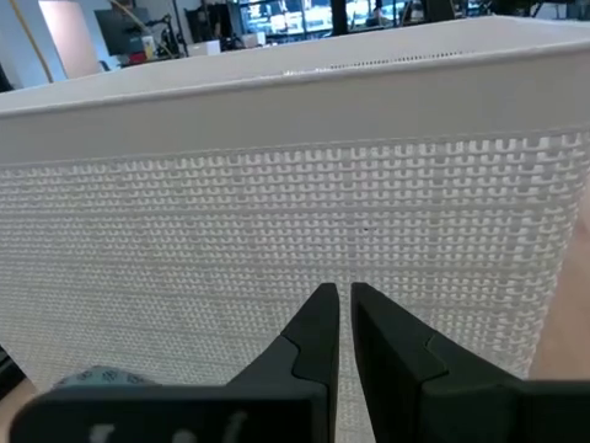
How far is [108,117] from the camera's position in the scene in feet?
0.474

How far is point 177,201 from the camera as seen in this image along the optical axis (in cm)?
15.8

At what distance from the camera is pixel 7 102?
0.967ft

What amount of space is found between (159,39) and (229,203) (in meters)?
3.806

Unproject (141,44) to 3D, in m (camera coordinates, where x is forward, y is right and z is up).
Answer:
(3.378, -1.289, 1.488)

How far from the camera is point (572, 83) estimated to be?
0.343 ft

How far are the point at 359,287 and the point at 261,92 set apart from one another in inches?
2.68

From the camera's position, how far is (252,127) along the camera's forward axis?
13.3cm

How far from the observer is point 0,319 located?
237mm

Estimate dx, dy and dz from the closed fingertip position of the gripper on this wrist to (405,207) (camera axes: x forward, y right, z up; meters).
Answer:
(0.026, 0.025, 0.025)

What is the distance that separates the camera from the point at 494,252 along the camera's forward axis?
135 mm

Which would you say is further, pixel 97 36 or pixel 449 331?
pixel 97 36

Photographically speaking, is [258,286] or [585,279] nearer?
[258,286]

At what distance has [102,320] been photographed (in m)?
0.213

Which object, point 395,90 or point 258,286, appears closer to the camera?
point 395,90

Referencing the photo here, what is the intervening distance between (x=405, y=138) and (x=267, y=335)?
112mm

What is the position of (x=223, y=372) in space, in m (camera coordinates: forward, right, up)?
(0.213, -0.038, -0.081)

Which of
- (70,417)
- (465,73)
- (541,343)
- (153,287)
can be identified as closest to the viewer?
(70,417)

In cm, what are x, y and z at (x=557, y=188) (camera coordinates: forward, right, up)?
(12.0, 8.1, 1.0)

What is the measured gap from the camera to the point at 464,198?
12.8cm

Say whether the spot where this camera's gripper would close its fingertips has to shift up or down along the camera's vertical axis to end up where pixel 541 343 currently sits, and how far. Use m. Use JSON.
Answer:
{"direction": "down", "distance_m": 0.070}

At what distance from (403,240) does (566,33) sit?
109 mm

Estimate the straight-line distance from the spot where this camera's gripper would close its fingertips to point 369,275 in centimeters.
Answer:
4.8

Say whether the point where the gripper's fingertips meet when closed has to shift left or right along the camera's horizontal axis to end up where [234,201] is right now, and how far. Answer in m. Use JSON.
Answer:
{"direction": "left", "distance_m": 0.035}

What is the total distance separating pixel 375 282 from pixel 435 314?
0.090 ft

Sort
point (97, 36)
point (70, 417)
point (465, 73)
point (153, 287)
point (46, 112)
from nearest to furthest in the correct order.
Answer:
point (70, 417)
point (465, 73)
point (46, 112)
point (153, 287)
point (97, 36)

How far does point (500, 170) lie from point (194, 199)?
0.355ft
